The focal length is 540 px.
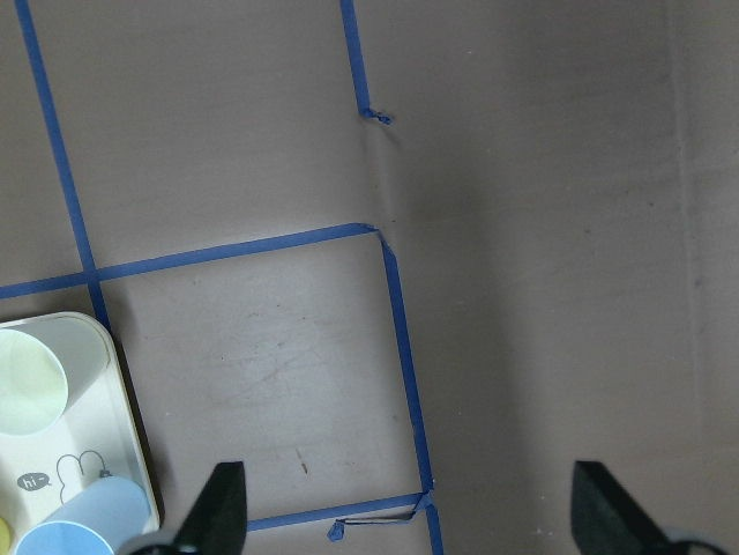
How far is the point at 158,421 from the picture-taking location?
1.488 feet

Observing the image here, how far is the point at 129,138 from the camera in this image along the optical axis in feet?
1.360

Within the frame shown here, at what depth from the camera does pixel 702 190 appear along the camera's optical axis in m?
0.425

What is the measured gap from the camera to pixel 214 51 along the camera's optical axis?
0.405 m

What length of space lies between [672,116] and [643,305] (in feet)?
0.495

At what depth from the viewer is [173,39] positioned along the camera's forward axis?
1.322 ft

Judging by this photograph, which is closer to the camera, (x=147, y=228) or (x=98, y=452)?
(x=147, y=228)

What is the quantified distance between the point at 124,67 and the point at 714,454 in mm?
579

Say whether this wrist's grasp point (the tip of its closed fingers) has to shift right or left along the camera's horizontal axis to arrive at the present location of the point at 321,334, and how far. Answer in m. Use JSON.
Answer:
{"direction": "left", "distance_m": 0.054}

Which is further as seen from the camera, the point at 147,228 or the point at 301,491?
the point at 301,491

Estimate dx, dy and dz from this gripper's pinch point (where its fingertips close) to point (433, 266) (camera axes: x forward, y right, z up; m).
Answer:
(0.273, 0.037, 0.068)

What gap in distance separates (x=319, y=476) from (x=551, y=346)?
226mm

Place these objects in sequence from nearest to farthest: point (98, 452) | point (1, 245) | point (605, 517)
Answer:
point (605, 517) → point (1, 245) → point (98, 452)

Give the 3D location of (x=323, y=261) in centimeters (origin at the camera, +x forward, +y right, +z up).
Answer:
(43.2, -3.9, 1.4)

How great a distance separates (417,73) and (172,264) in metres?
0.244

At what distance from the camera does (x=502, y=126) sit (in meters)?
0.415

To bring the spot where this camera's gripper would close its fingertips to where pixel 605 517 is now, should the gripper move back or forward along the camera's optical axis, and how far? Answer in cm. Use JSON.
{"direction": "back", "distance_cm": 3.6}

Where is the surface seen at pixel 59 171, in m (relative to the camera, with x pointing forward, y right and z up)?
(0.419, -0.245, 0.085)

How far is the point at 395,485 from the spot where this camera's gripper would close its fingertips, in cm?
32.6

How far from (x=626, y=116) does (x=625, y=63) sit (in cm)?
3.9

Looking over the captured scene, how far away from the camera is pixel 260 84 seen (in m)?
0.409

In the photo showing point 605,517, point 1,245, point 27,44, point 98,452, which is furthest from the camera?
point 98,452

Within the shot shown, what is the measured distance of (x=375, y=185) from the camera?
1.384ft

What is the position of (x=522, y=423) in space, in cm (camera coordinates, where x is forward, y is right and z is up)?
(45.5, 12.8, -12.2)

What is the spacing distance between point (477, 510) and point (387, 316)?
0.191m

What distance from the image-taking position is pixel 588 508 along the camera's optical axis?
0.135 meters

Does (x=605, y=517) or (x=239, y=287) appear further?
(x=239, y=287)
